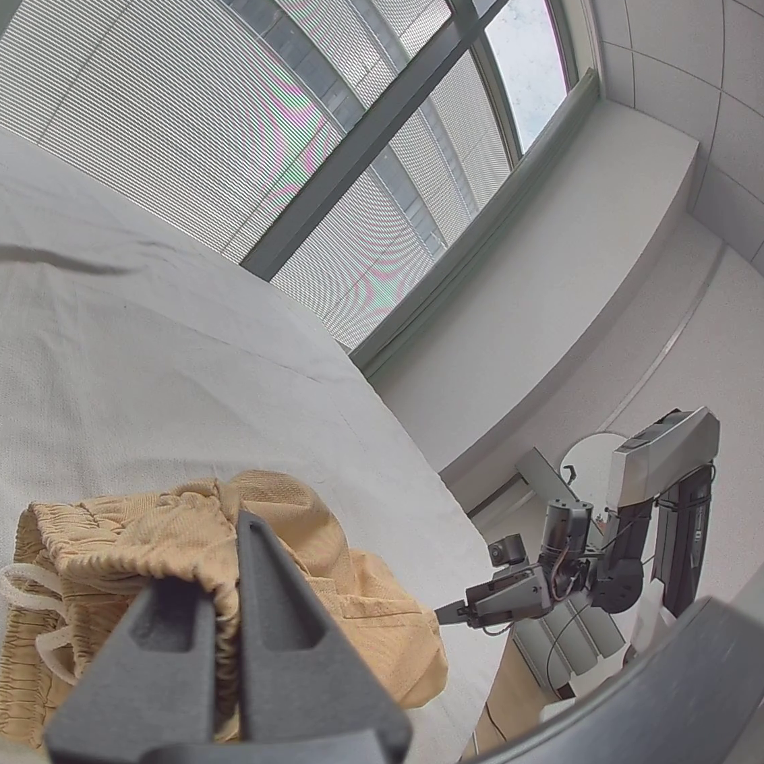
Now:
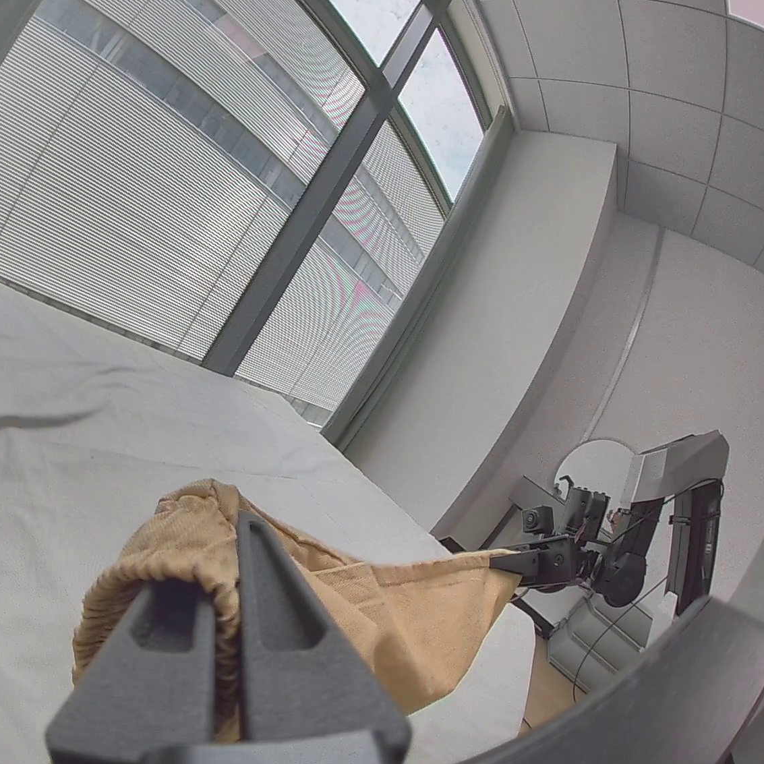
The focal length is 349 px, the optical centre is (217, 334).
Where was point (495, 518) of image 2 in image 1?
[498, 481]
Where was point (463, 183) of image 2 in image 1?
[536, 139]
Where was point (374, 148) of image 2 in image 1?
[446, 82]
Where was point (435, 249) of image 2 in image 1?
[491, 202]
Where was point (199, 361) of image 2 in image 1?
[236, 263]
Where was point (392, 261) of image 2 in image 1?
[442, 207]
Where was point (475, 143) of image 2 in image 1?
[555, 102]
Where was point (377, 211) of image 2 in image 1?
[437, 151]
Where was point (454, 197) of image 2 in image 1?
[525, 149]
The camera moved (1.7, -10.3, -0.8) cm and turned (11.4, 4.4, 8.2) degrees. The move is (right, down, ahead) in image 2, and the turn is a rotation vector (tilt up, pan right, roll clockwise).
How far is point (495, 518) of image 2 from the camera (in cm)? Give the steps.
Match in image 1: (498, 481)
Lens distortion: too large to triangulate
Estimated depth ≈ 175.6 cm
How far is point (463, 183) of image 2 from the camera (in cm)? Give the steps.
Match in image 1: (536, 139)
Lens distortion: too large to triangulate
Estimated depth ≈ 193.7 cm
